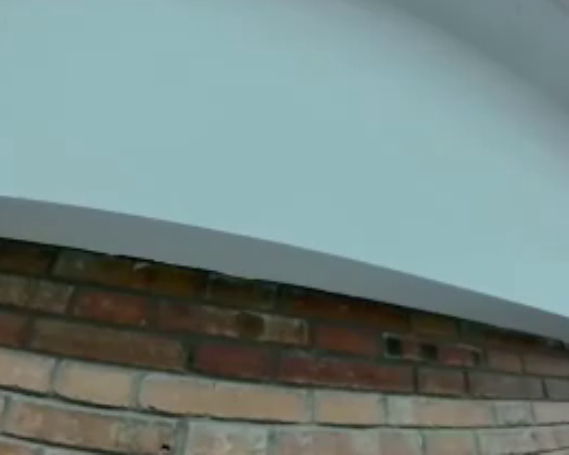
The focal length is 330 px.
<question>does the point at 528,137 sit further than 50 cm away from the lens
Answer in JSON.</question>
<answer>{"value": true}</answer>
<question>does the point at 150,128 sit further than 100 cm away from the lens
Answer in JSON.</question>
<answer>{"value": false}</answer>
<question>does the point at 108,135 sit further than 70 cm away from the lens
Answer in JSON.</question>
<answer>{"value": false}</answer>
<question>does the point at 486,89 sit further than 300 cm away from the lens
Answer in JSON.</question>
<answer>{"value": false}</answer>
